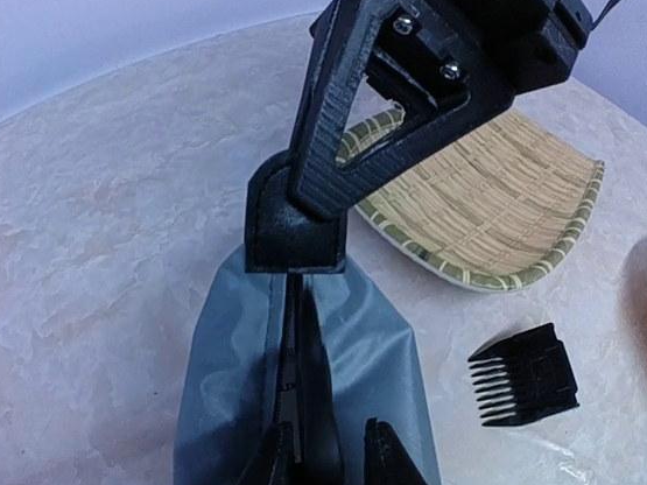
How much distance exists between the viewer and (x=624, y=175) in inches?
12.96

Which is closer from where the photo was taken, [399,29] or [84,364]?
[399,29]

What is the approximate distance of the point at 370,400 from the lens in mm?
112

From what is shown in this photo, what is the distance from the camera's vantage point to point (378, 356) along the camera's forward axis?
120 millimetres

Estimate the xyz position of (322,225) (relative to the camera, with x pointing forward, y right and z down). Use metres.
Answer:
(0.123, 0.000, -0.005)

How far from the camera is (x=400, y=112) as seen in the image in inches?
11.94

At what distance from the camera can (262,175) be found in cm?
11.7

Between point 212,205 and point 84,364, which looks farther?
point 212,205

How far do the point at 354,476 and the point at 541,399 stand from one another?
0.140 m

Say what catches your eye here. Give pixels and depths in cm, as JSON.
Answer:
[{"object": "table", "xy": [90, 211], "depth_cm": 27.7}, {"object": "small black clipper guard", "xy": [524, 374], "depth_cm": 19.6}, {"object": "bamboo tray", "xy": [498, 211], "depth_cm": 27.6}, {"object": "grey-blue pouch", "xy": [230, 350], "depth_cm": 11.3}]

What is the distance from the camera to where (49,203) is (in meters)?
0.281

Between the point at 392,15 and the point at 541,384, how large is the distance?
7.43 inches

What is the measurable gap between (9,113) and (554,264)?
0.578 metres

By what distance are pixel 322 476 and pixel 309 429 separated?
0.038ft

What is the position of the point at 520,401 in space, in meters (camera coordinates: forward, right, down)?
(0.191, 0.104, 0.085)

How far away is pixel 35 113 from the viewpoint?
367 millimetres

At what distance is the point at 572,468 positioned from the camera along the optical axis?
0.557ft
